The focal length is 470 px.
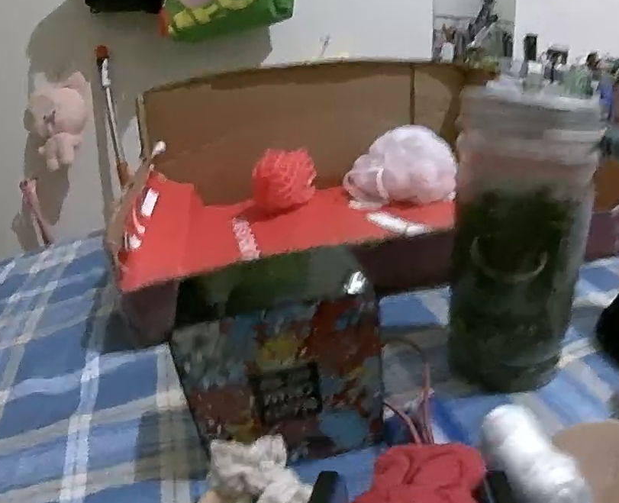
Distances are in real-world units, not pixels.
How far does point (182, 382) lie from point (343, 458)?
0.224 ft

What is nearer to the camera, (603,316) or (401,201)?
(603,316)

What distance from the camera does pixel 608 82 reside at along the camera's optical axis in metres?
1.267

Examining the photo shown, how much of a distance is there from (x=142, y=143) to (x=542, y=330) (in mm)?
390

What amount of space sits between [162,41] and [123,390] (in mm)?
1236

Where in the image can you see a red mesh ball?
(282, 181)

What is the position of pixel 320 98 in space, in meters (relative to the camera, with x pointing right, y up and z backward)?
(0.005, 0.164, -0.481)

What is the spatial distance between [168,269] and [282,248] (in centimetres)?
9.2

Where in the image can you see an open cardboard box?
[288,112]

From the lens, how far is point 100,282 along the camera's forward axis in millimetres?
350

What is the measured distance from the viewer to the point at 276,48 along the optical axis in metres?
1.279

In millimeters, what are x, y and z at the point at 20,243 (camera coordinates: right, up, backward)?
(-920, 86, -1291)

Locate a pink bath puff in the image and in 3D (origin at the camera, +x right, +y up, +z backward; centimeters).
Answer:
[407, 166], at (8.7, 8.1, -42.4)

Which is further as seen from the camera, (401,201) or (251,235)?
(401,201)

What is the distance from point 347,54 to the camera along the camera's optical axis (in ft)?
4.333

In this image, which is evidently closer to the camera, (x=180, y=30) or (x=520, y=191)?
(x=520, y=191)

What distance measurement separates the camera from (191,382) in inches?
5.65

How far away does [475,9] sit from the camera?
1.320m

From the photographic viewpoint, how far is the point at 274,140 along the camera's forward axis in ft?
1.596

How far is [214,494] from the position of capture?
134 mm
